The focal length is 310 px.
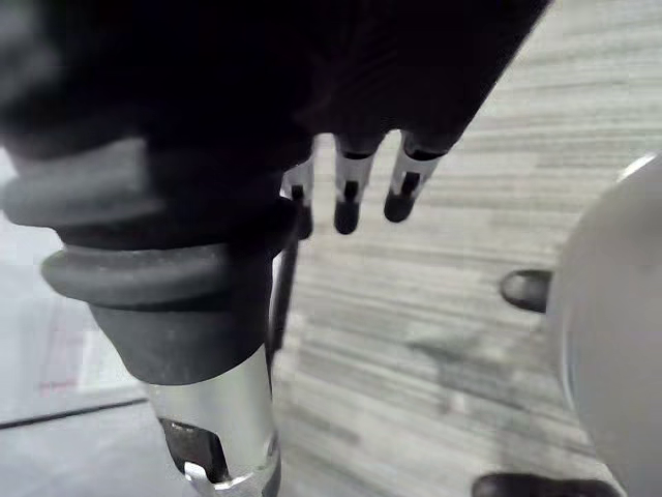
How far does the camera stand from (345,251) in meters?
0.69

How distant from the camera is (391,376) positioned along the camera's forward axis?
1.991ft

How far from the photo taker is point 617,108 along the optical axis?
18.65 inches

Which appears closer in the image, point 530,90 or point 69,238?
point 69,238

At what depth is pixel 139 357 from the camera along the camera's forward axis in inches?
2.71

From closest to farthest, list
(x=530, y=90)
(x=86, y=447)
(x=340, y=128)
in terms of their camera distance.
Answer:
(x=340, y=128), (x=86, y=447), (x=530, y=90)

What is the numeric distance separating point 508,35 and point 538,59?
65.8 cm

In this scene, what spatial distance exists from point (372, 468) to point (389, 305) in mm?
311

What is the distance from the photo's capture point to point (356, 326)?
0.66 metres

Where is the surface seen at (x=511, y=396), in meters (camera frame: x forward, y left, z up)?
(0.502, -0.304, -0.216)

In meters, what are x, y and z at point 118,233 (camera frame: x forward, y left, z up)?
(0.054, 0.035, 0.005)

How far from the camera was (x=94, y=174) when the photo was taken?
0.05 m

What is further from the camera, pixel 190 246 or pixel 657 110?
pixel 657 110

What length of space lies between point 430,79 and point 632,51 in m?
0.68

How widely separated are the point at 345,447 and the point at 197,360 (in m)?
0.67

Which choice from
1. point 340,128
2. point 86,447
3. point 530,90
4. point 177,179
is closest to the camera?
point 177,179

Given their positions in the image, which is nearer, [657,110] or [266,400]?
[266,400]

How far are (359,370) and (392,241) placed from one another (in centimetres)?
27.0

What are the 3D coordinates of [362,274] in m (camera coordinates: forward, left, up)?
(0.664, -0.086, -0.029)

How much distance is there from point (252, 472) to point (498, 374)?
541 mm

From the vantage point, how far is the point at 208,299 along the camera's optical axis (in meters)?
0.06

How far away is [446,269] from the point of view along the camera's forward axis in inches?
22.58

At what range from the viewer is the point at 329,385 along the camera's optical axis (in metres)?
0.67
